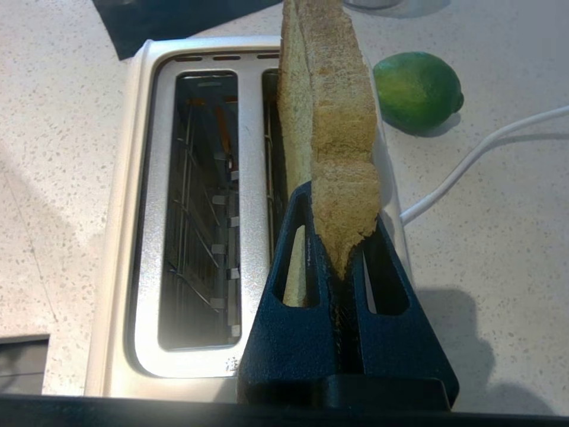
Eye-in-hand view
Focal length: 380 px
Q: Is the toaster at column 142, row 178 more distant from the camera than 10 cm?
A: yes
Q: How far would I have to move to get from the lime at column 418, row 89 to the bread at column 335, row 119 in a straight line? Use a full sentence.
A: The real-world distance between the lime at column 418, row 89 and the bread at column 335, row 119 is approximately 26.7 cm.
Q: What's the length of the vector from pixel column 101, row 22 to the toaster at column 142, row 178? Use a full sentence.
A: The vector from pixel column 101, row 22 to the toaster at column 142, row 178 has a length of 34.4 cm.
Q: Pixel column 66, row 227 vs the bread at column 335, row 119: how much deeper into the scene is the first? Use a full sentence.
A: Compared with the bread at column 335, row 119, pixel column 66, row 227 is farther from the lens by 23.3 cm.
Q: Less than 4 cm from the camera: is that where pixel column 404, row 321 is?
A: no
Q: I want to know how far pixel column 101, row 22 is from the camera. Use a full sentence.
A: The image puts pixel column 101, row 22 at a depth of 41.3 cm.
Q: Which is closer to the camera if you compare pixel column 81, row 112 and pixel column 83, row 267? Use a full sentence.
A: Of pixel column 81, row 112 and pixel column 83, row 267, the one in front from the camera's view is pixel column 83, row 267.
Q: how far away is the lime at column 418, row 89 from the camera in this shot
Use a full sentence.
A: The distance between the lens and the lime at column 418, row 89 is 32.6 cm.
